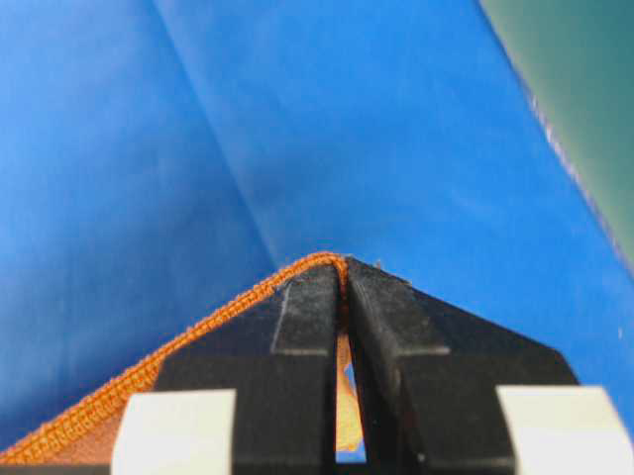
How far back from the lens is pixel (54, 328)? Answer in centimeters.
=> About 28.7 centimeters.
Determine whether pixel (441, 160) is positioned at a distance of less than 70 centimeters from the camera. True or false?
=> True
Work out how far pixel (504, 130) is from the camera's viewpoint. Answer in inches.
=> Roughly 13.3 inches.
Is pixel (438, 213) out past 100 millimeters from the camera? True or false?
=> True
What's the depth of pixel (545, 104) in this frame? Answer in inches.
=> Looks like 13.0 inches.
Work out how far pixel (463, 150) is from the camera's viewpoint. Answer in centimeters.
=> Roughly 33.3 centimeters from the viewpoint.
